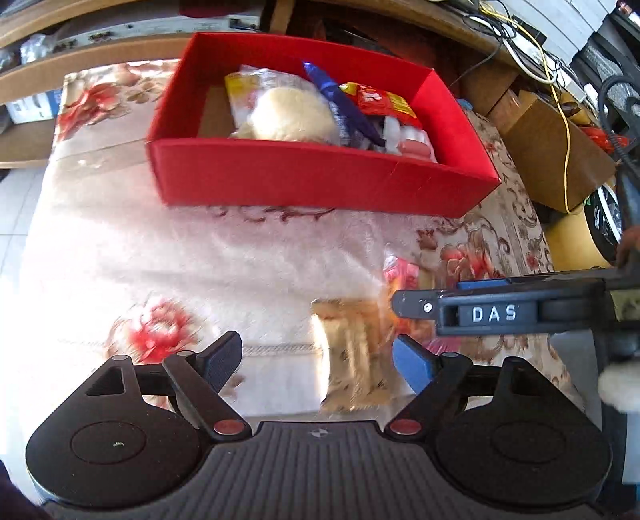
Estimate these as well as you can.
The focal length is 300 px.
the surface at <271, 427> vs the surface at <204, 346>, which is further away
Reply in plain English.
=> That would be the surface at <204, 346>.
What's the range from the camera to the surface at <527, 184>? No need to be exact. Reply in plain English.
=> It's 53 centimeters away.
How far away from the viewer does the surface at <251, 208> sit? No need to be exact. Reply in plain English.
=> That's 23 centimeters.
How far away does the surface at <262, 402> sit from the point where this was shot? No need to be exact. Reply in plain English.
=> The camera is 18 centimeters from the surface at <262, 402>.
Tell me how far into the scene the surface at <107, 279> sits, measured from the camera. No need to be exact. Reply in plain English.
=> About 17 centimeters from the camera.
